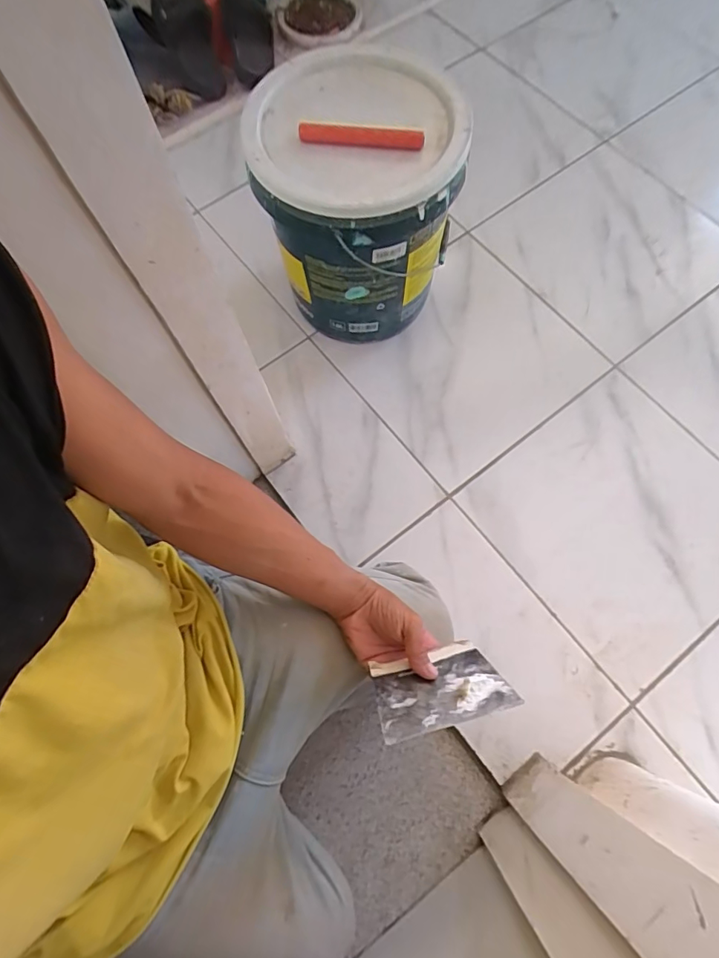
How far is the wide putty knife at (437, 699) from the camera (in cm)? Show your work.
Edges: (381, 734), (523, 700)
Real span across the line of sight ≈ 15.4 cm
Span in the image = √((523 − 381)² + (734 − 700)²) = 146 px
Focal length ≈ 490 px
Depth = focal length × real span / span in the image = 490 × 15.4 / 146 = 51.7 cm
